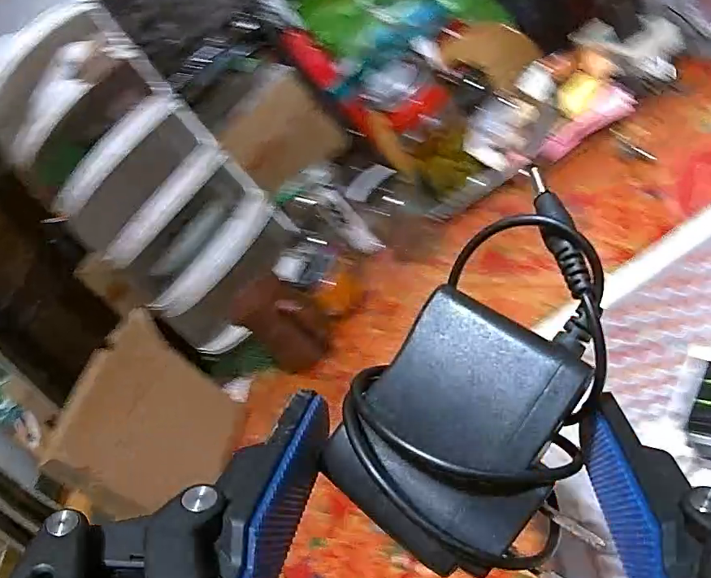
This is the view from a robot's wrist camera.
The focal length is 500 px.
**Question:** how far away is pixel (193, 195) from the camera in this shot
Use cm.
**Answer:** About 67.8 centimetres from the camera.

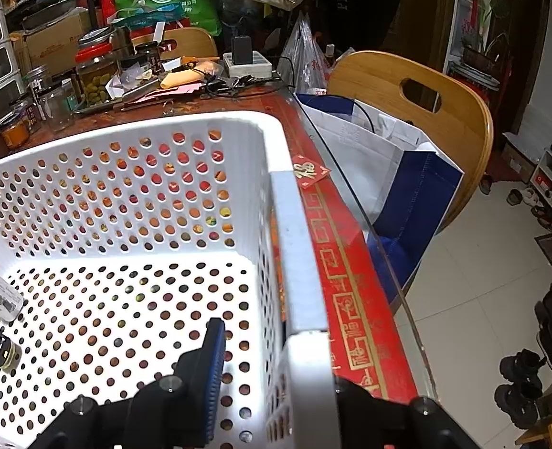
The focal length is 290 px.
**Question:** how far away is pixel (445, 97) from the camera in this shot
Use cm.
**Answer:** About 43.4 centimetres from the camera.

